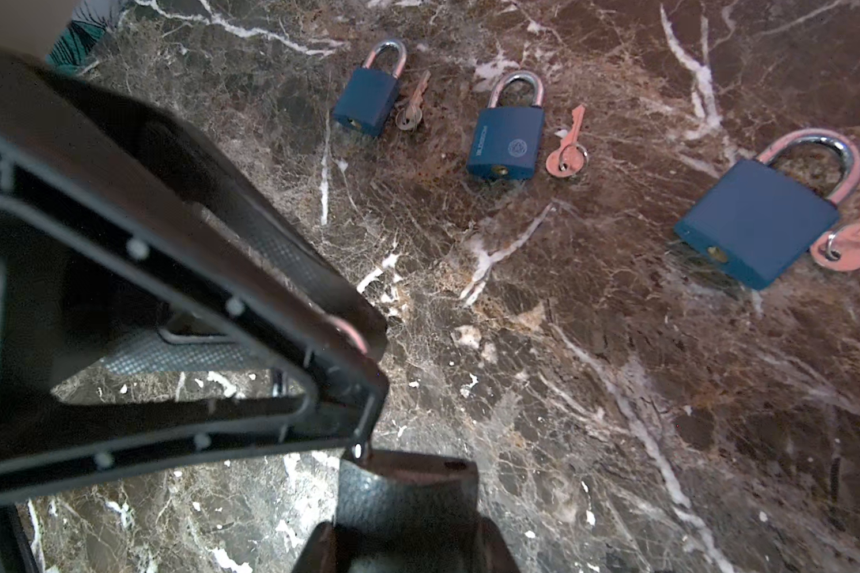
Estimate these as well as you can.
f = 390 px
**Considering only the key at <409, 117> and the shackle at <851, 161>, is the shackle in the background or the foreground?**
the foreground

**In a horizontally flipped copy of this image, which side of the key at <409, 117> would the shackle be on, left or right?**
left

**If a depth map placed the shackle at the distance where the key at <409, 117> really is, would the mapped distance for the shackle be too low or too high?**
too high

**If the shackle drifted to the left in the image and the key at <409, 117> didn't move, would the two get closer horizontally?**
yes

